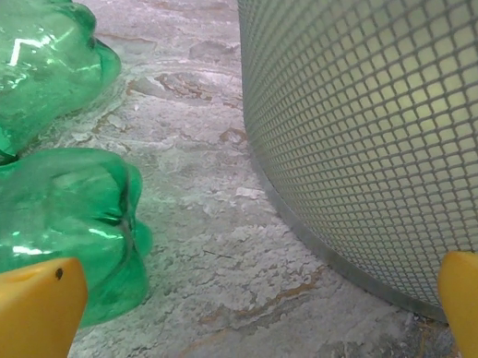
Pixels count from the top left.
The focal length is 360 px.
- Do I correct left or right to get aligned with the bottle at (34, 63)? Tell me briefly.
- left
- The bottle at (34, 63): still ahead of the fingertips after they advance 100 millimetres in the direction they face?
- no
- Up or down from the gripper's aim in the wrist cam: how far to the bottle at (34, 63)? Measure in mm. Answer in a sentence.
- Jog 35 millimetres up.
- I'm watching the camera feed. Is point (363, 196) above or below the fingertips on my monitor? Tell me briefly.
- In the picture, point (363, 196) is above the fingertips.
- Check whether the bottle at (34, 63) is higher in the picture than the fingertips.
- Yes.
